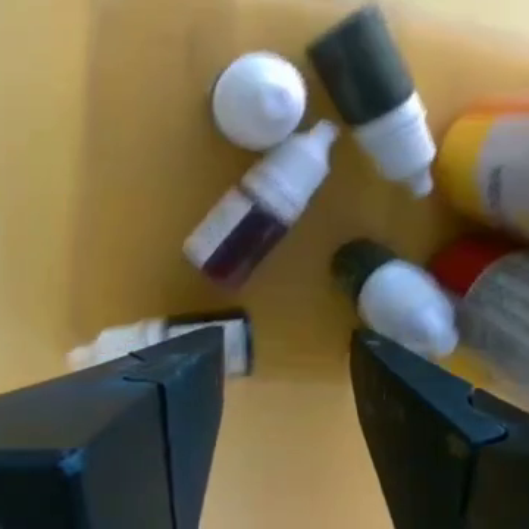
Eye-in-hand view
Question: After a quarter turn clockwise of the image, which of the white-capped bottle located at (404, 306) or the white cap located at (260, 83) lies closer to the right edge?
Answer: The white cap.

Question: A pointer held at the white cap located at (260, 83) should indicate the white-capped bottle located at (404, 306). Which way in the image does it aim horizontally, right or left?
Answer: Right.

Question: Does nudging the white cap located at (260, 83) on its right side, as the camera sees it, move it closer or farther, relative to the white-capped bottle located at (404, 306)?
Answer: Farther.

